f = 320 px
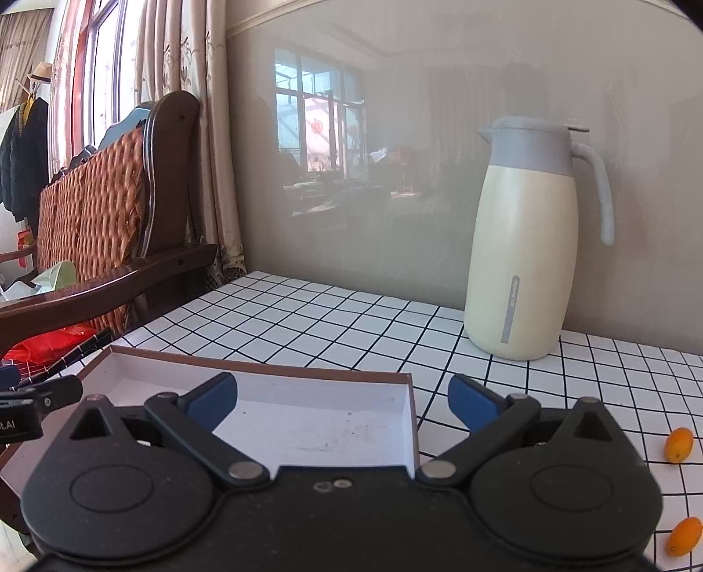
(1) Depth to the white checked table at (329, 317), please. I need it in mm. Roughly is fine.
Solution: About 468 mm.
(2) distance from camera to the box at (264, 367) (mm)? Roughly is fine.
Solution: About 284 mm.
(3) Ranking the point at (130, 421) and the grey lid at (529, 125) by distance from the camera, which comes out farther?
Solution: The grey lid at (529, 125).
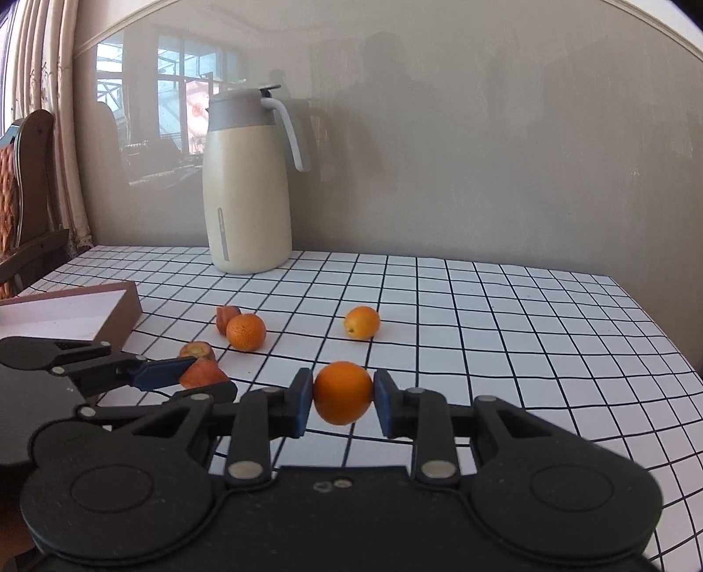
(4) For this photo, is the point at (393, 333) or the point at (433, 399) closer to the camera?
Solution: The point at (433, 399).
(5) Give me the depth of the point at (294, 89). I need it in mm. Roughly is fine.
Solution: About 459 mm.
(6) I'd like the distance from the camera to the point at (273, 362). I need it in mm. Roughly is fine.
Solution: About 301 mm.
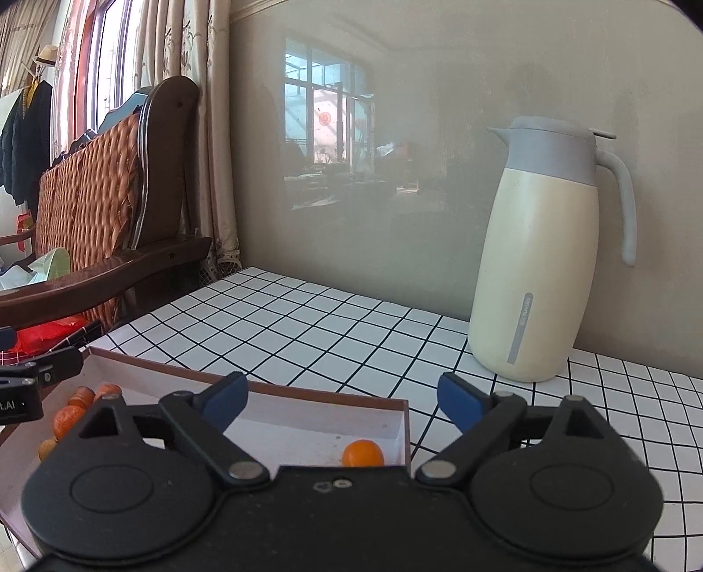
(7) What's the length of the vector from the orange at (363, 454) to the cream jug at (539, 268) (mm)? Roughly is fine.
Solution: About 223 mm.
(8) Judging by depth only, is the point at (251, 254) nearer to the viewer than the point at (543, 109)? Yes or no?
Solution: No.
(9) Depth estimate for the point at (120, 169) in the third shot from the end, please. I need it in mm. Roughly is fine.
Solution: About 565 mm.
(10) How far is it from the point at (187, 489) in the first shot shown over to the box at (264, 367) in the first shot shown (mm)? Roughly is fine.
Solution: About 243 mm.
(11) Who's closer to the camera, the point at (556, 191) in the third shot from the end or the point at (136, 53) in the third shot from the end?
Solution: The point at (556, 191) in the third shot from the end.
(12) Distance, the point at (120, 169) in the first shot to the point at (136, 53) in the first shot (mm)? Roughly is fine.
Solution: About 373 mm.
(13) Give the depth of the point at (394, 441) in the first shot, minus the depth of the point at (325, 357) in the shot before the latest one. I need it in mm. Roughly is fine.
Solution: -58 mm.
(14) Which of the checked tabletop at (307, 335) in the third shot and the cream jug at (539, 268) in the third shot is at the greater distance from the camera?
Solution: The checked tabletop.
